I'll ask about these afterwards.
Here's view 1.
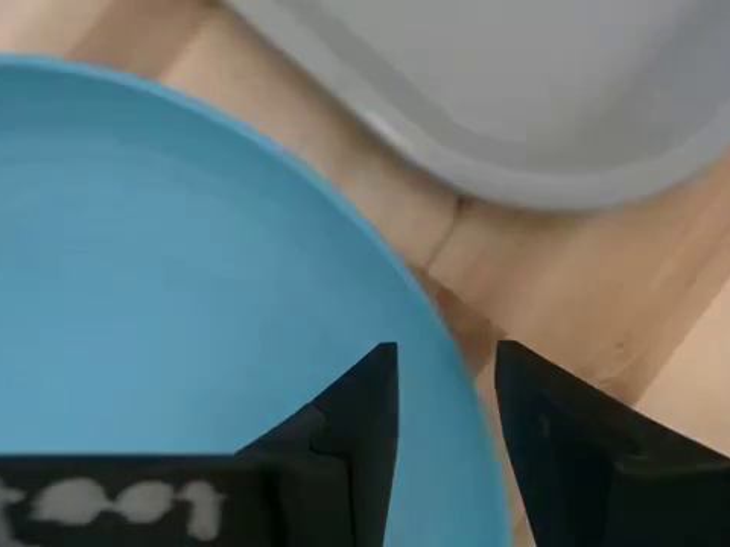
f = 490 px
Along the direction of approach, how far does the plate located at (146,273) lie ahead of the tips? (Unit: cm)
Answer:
3.7 cm
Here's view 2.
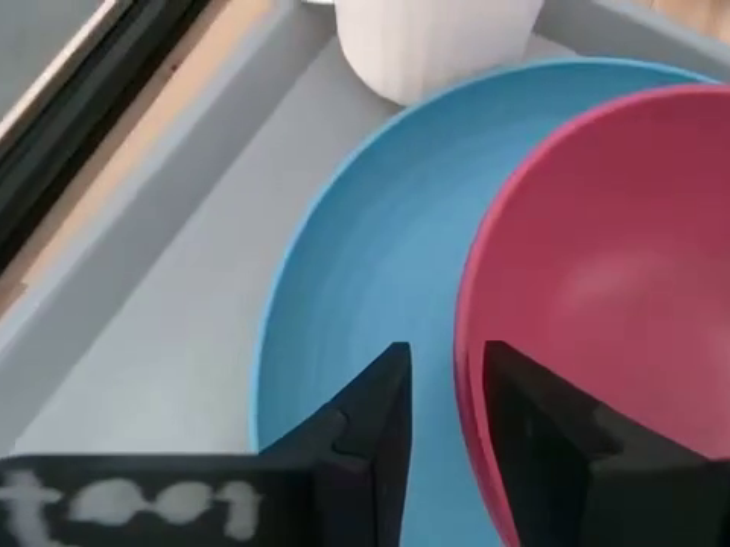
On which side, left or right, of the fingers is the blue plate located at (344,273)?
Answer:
Left
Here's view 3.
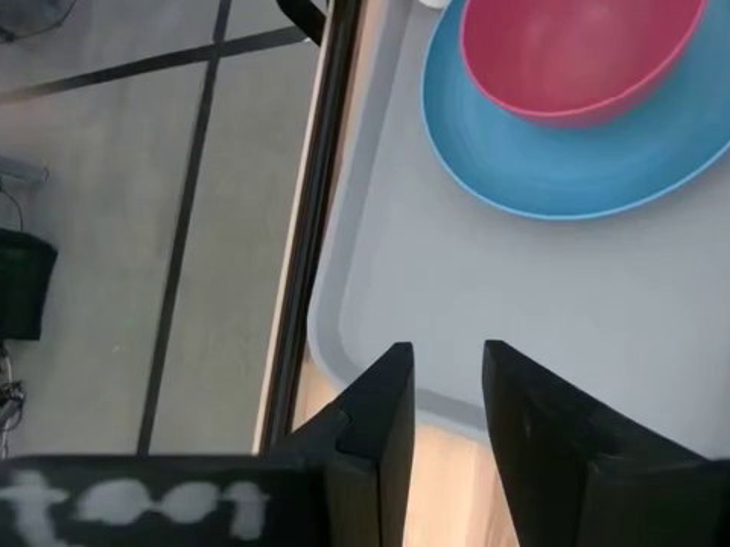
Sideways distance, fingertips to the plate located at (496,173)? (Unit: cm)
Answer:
5.9 cm right
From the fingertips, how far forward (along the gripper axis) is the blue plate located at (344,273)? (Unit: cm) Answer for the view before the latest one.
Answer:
7.6 cm
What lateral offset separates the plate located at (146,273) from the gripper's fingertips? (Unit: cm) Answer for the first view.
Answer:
8.6 cm left
